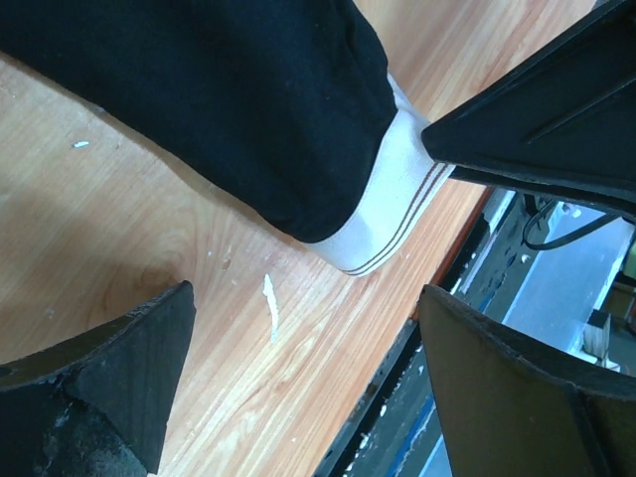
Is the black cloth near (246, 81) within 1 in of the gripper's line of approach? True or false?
false
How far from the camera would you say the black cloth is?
4.8 in
